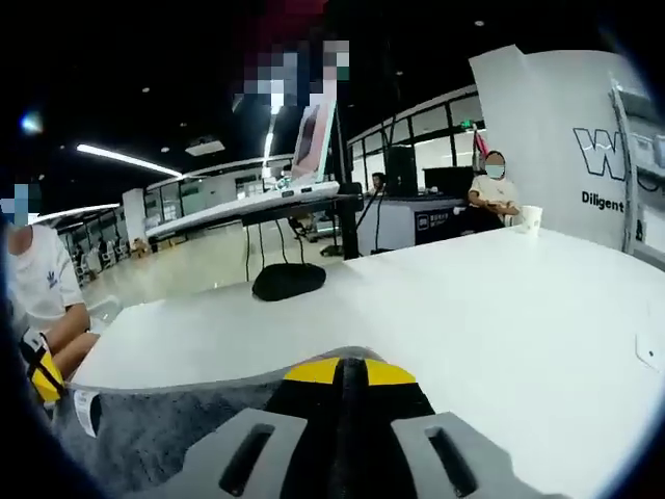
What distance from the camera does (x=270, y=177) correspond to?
16.390 ft

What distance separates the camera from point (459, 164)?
2919 mm

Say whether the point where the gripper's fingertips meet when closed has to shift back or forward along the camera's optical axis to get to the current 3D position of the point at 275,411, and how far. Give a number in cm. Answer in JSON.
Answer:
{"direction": "back", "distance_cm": 6.8}

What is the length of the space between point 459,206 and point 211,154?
5463 millimetres

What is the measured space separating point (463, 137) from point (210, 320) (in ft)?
12.311

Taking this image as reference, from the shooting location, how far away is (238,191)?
15.650ft

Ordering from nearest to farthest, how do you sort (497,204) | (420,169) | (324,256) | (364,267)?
1. (364,267)
2. (497,204)
3. (324,256)
4. (420,169)

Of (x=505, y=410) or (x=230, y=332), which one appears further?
(x=230, y=332)

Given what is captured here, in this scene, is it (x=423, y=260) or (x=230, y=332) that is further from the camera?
(x=423, y=260)

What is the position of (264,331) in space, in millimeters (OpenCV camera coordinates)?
(-79, 70, 200)

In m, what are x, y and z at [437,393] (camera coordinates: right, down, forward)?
(0.061, 0.087, 0.115)

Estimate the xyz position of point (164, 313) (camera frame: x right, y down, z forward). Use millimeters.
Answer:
(-254, 75, 227)

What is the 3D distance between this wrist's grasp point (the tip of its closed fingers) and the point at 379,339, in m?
0.058

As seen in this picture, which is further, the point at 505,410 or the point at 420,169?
the point at 420,169

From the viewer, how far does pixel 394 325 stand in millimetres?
196

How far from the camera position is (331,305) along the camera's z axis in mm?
244

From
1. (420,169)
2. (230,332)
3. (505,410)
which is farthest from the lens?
(420,169)

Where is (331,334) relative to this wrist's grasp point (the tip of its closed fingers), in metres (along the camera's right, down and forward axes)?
(-0.023, 0.012, 0.065)

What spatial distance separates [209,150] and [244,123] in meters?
1.483

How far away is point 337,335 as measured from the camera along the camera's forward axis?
0.190m

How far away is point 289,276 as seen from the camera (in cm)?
28.6

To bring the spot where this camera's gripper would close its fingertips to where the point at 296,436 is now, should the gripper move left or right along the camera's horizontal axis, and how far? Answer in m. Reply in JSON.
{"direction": "left", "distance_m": 0.025}

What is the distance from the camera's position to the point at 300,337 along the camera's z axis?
0.190 m

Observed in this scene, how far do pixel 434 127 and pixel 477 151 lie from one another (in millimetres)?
1713

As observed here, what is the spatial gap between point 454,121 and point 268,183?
434.9cm

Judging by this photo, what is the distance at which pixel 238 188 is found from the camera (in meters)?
4.810

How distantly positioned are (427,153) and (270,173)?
369.2cm
